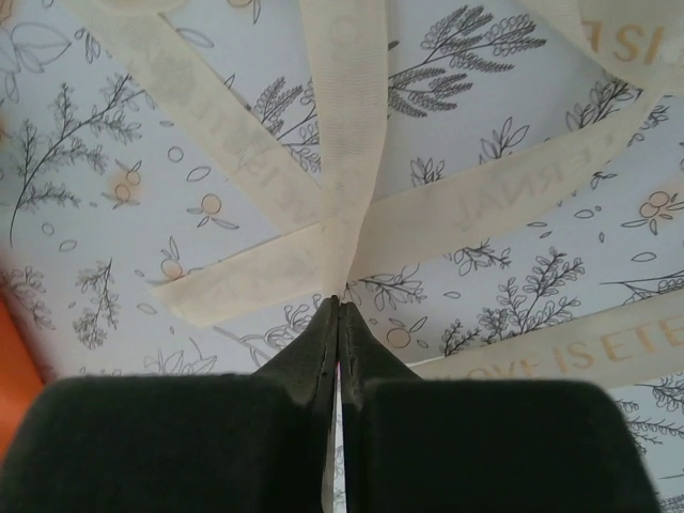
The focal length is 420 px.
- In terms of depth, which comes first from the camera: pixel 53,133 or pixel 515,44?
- pixel 515,44
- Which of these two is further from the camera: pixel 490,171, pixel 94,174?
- pixel 94,174
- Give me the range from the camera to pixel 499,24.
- 4.7 inches
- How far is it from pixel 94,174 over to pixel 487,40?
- 6.1 inches
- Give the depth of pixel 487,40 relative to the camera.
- 4.8 inches
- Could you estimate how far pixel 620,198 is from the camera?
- 5.1 inches
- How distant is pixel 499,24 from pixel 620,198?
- 2.5 inches
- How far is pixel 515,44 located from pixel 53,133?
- 6.9 inches
